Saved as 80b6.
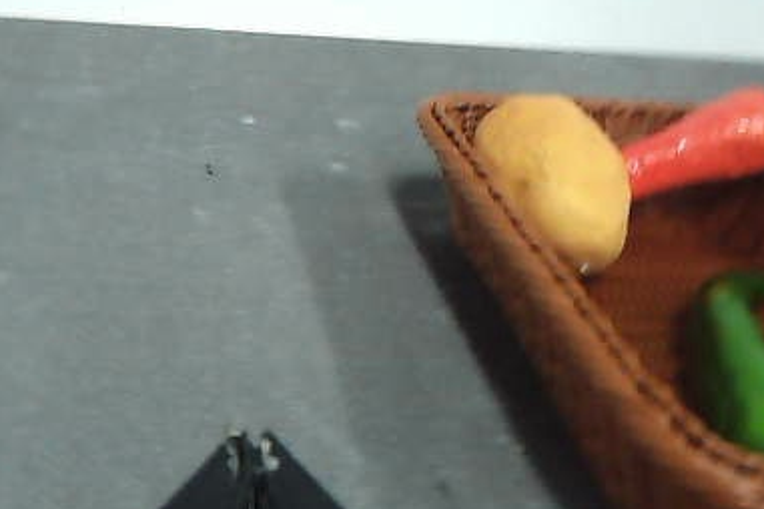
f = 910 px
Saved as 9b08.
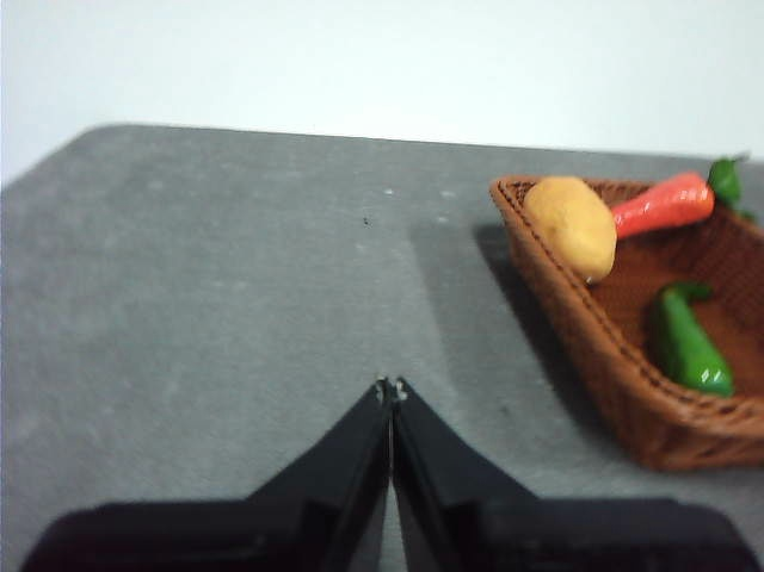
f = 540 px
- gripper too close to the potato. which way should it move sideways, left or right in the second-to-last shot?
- left
